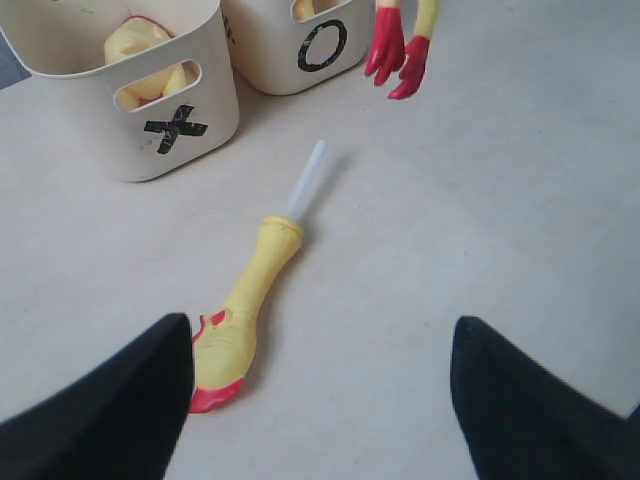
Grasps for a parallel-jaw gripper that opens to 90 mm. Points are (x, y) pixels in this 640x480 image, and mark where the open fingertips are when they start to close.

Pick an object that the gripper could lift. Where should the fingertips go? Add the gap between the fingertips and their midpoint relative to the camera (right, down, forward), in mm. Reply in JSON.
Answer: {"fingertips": [[213, 290], [290, 320]], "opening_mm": 73, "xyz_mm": [-57, 73, 413]}

